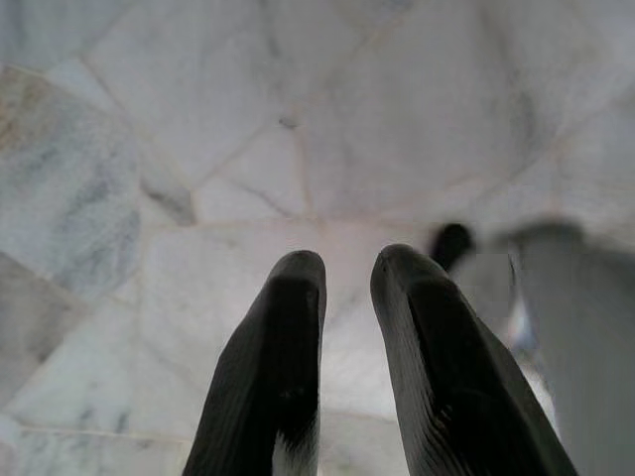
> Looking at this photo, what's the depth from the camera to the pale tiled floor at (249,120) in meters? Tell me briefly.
Close to 0.663 metres.
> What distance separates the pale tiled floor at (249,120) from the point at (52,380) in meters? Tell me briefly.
Best guess: 0.618 metres.
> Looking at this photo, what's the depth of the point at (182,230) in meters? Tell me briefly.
The point at (182,230) sits about 0.695 metres away.
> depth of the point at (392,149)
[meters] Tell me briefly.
Close to 0.633 metres.
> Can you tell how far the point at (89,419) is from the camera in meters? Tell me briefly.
Close to 0.755 metres.
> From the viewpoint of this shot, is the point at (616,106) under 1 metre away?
Yes.
